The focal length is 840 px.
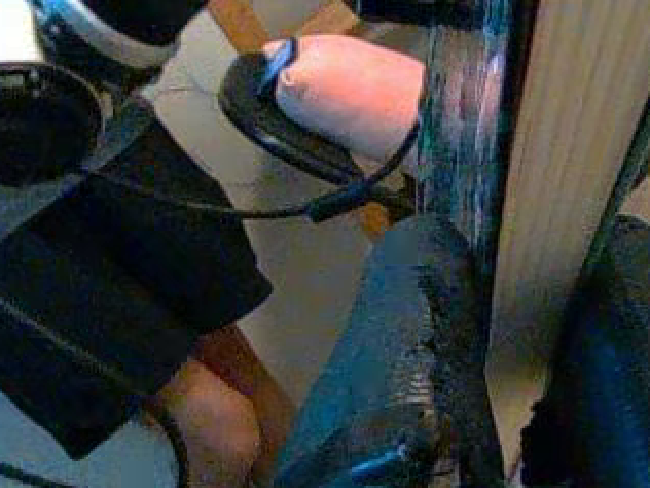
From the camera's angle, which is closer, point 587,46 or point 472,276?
point 587,46

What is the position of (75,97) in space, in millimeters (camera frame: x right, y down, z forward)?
(-103, -61, 362)

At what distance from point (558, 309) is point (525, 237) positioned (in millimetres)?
12

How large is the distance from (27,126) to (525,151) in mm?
334

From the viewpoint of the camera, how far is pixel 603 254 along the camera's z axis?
7.8cm

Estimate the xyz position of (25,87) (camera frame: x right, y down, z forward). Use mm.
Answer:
(-119, -64, 354)

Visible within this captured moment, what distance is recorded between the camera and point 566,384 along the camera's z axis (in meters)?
0.075

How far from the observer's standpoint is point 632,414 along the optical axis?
0.208 ft

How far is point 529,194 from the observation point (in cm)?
6.5

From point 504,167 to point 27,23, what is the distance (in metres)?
0.336

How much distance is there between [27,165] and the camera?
0.378m

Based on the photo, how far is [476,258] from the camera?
77mm

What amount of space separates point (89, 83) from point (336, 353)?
31.8 cm

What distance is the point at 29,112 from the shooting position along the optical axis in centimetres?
36.0

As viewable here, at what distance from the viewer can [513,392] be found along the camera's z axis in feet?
0.280

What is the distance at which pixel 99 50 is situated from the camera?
35.6 cm

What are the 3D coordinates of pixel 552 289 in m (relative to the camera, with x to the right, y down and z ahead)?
(0.021, 0.004, 0.074)

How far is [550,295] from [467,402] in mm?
17

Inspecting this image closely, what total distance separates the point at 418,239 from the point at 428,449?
2.7 cm
